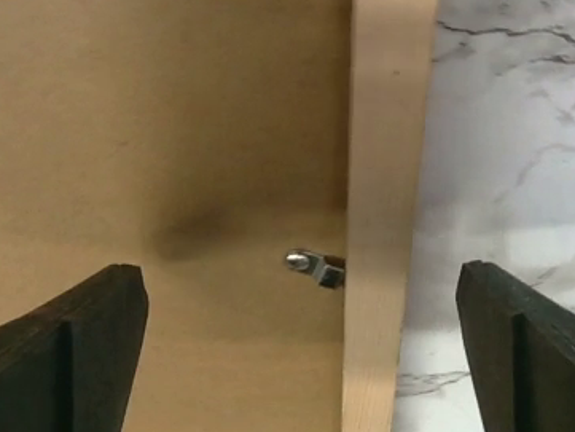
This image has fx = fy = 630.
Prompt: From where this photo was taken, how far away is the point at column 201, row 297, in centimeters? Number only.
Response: 18.1

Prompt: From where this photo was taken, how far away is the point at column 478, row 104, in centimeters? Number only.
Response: 13.9

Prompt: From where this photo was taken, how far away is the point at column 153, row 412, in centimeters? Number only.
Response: 21.7

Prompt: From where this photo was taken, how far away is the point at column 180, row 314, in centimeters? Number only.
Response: 18.6

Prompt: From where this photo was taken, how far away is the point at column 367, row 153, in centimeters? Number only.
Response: 13.1

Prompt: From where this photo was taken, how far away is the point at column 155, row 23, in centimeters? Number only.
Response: 13.0

